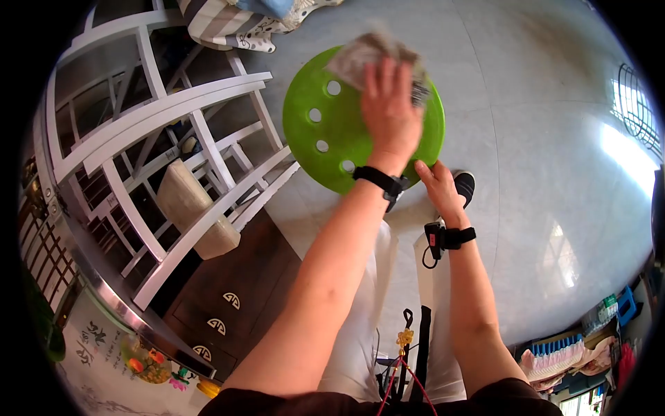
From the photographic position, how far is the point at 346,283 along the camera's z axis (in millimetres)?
278

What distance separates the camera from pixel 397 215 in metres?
0.879

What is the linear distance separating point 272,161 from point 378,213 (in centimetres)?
46.4

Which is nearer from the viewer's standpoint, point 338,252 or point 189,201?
point 338,252

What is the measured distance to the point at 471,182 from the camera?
0.630 m

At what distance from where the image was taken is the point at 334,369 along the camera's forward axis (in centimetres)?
34.0

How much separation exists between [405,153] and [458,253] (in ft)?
0.619

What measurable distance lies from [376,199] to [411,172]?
0.148 metres

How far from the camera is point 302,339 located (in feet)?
0.641

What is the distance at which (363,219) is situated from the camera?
0.926 feet

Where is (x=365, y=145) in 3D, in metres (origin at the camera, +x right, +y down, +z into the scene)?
(0.040, -0.135, 0.383)

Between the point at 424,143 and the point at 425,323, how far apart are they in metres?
0.380

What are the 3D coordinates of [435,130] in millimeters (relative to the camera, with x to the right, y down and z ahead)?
(158, -151, 325)

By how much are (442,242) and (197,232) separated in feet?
1.581

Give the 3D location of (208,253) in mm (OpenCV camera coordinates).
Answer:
(-434, 115, 572)

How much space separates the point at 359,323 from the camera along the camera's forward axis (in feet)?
1.338

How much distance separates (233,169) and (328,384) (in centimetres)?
92.4

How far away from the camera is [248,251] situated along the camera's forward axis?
0.846 m

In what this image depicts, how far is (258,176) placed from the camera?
579 millimetres
